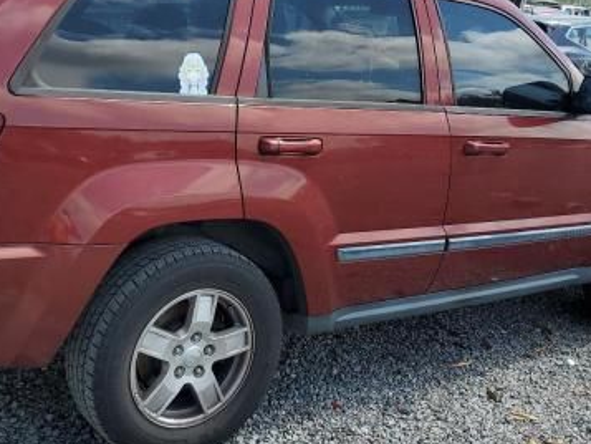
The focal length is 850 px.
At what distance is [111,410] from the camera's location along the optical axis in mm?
2899

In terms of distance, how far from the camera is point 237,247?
325 centimetres

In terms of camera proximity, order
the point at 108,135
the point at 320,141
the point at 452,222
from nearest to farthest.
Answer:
the point at 108,135
the point at 320,141
the point at 452,222

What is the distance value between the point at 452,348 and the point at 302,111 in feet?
6.00

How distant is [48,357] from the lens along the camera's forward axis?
2.81 metres

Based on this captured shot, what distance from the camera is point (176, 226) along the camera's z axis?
303 centimetres

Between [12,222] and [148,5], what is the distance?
2.88ft

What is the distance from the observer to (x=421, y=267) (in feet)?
12.3

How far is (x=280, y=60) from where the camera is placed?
3194 millimetres

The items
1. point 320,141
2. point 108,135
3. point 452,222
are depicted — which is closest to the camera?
point 108,135

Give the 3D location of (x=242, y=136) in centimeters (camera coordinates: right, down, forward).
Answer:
(-19, -30, 301)

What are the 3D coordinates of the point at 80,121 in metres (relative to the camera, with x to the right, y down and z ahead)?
(-0.68, -0.32, 2.66)

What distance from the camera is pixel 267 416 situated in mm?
3567

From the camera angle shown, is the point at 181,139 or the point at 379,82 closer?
the point at 181,139

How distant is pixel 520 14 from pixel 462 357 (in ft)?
5.60

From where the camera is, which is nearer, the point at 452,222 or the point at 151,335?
the point at 151,335

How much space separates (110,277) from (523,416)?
1.99 meters

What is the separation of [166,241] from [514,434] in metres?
1.73

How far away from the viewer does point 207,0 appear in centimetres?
302

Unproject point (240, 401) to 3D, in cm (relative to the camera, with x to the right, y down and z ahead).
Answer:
(-21, 69, 326)

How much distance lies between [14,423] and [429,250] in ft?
6.08

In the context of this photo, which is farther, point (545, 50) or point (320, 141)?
point (545, 50)

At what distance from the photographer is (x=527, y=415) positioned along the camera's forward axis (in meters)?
3.83
